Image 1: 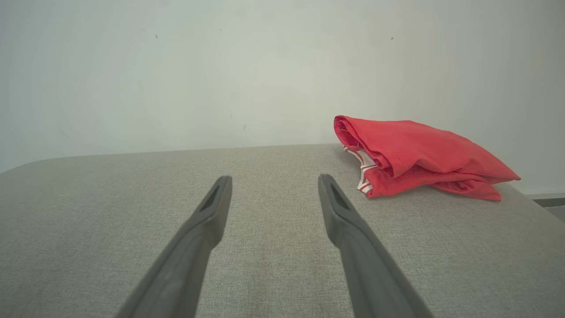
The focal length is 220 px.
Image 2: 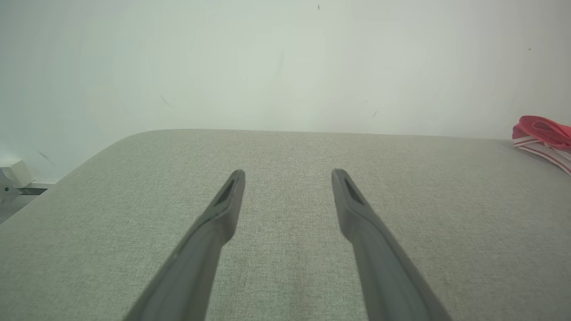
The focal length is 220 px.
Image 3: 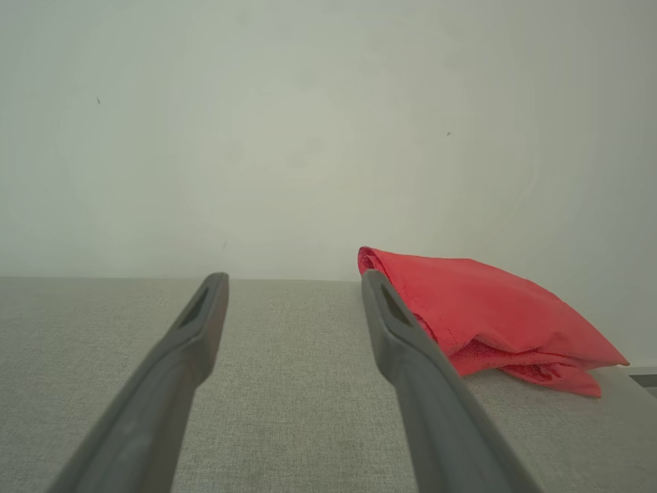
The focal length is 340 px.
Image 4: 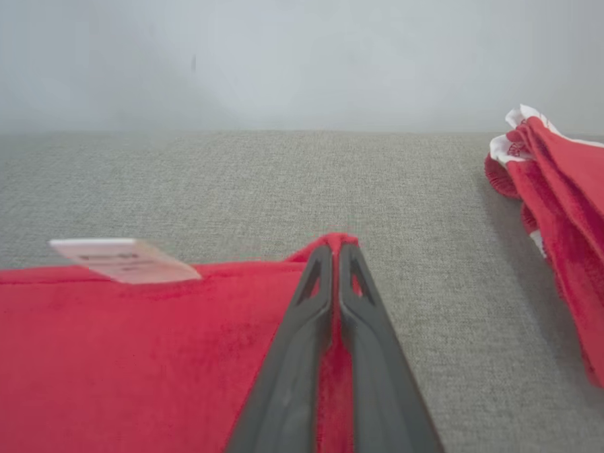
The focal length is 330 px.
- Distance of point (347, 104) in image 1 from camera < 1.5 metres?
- yes
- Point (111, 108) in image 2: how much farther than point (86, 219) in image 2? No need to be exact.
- 0.36 metres
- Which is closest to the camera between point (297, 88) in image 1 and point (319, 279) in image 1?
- point (319, 279) in image 1
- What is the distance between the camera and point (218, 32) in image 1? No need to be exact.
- 0.52 metres
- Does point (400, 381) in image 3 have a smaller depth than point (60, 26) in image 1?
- yes
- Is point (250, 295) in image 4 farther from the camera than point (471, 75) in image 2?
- no
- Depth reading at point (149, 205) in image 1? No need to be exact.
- 0.29 metres
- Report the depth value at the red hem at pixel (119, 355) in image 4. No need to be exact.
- 0.14 metres
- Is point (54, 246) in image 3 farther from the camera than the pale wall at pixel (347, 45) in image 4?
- yes
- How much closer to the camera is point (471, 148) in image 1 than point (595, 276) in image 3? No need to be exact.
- 0.39 metres
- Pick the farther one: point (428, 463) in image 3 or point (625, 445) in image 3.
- point (625, 445) in image 3
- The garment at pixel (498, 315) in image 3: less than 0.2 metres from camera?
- no
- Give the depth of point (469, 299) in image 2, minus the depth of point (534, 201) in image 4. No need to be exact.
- 0.04 metres
